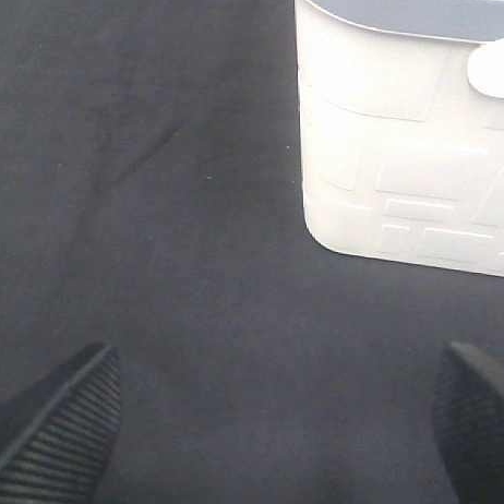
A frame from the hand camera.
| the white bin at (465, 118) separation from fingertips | 168 millimetres. |
